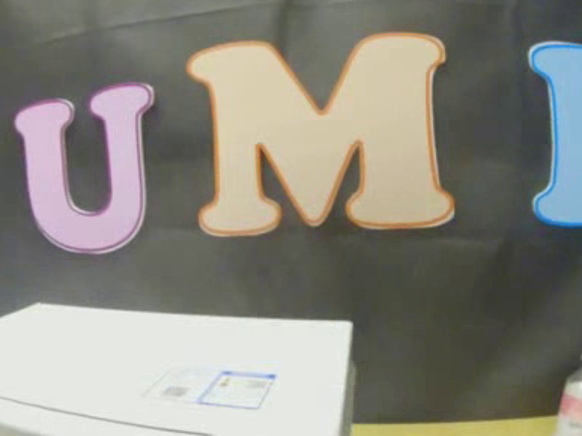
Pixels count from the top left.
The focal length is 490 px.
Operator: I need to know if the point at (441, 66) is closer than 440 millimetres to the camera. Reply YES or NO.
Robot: NO
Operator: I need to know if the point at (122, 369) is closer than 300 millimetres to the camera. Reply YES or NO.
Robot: NO
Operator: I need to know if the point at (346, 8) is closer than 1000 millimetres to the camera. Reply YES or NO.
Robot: YES
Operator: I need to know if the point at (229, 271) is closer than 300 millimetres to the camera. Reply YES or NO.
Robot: NO
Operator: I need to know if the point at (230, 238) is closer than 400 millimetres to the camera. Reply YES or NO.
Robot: NO
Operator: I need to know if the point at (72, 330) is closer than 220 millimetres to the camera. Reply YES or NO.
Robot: NO
